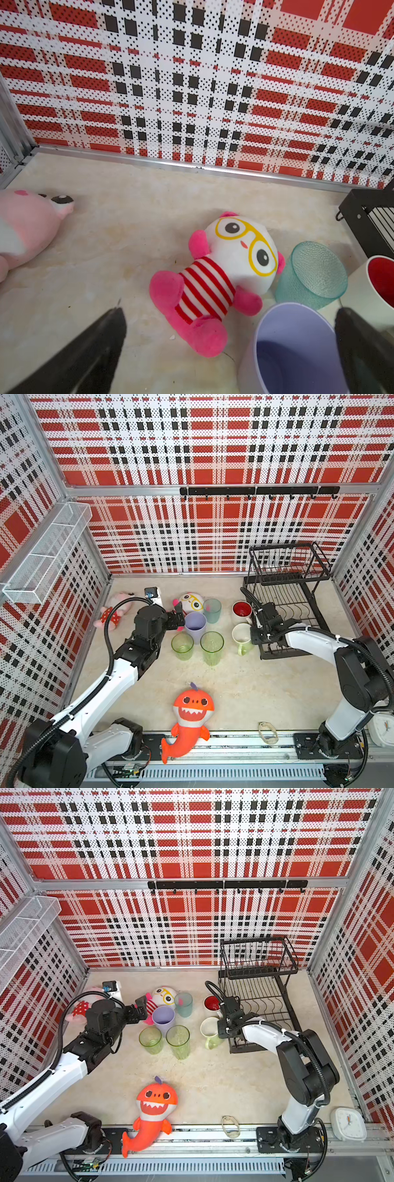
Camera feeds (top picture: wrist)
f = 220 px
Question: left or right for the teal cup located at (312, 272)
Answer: Right

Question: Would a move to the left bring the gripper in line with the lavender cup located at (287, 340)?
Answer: No

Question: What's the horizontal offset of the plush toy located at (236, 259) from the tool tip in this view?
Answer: Right by 1.2 centimeters

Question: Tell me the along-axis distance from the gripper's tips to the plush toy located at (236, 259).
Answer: Roughly 16.8 centimeters

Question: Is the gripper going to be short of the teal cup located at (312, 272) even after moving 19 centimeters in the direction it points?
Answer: No

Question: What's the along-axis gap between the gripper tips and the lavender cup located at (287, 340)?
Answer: Roughly 9.8 centimeters

